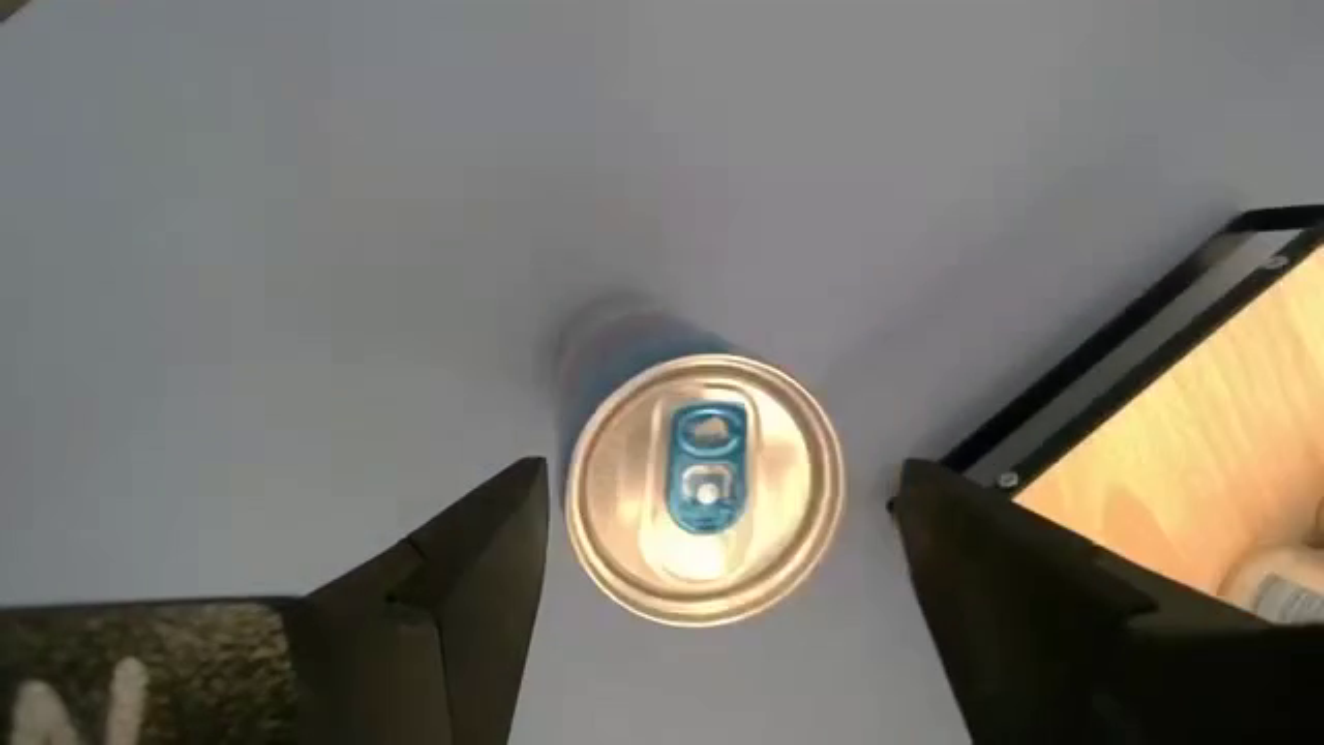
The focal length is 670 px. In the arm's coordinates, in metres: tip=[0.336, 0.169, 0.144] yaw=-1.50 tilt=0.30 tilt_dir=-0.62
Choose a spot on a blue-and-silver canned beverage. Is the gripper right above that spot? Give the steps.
Blue-and-silver canned beverage: pixel (706, 487)
Where the gripper would land: (714, 473)
Error right in the picture ≈ -0.001 m
Error up in the picture ≈ -0.003 m
Picture right, in the arm's axes = (cos(yaw), sin(yaw)) = (cos(-1.50), sin(-1.50)) = (0.071, -0.997)
Picture up, in the arm's axes = (-sin(yaw), cos(yaw)) = (0.997, 0.071)
Move = error right * picture right + error up * picture up = -0.001 * (0.071, -0.997) + (-0.003) * (0.997, 0.071) = (-0.003, 0.001) m
Target = tip + move = (0.336, 0.169) + (-0.003, 0.001) = (0.333, 0.170) m
Length of the move = sqrt((-0.003)^2 + 0.001^2) = 0.003 m
Lined up (within 0.02 m)? 0.003 < 0.02, so yes
